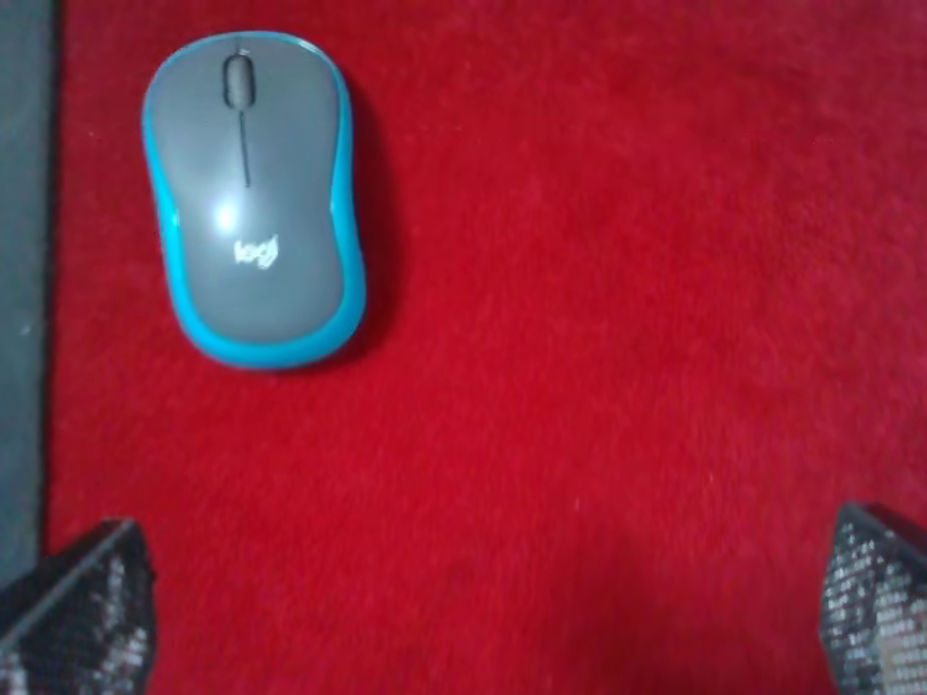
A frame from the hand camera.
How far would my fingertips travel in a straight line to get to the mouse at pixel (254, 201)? Around 15 centimeters
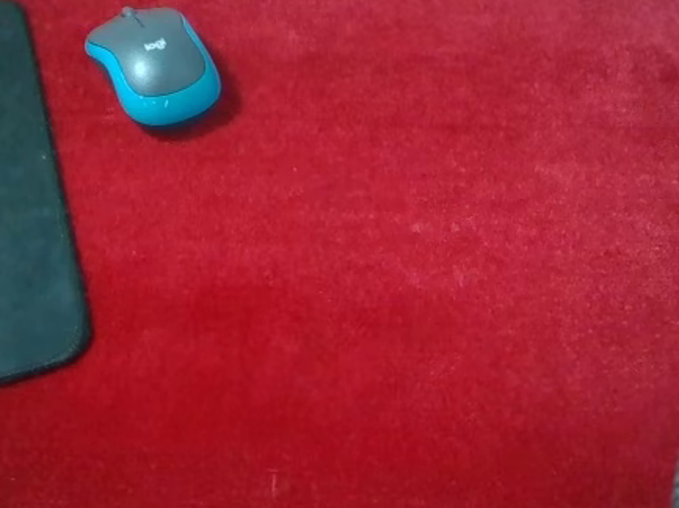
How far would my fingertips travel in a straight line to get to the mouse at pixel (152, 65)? Around 35 centimeters
